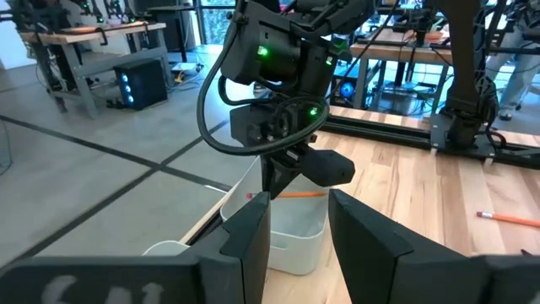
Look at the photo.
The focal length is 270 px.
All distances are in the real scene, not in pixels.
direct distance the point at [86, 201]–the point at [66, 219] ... 0.6 feet
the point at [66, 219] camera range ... 5.4 feet
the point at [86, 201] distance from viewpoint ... 5.9 feet
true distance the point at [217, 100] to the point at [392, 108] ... 6.6 feet
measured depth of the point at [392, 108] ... 9.1 feet
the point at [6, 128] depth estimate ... 9.1 feet
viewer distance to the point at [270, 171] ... 1.2 feet
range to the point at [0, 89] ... 13.0 feet
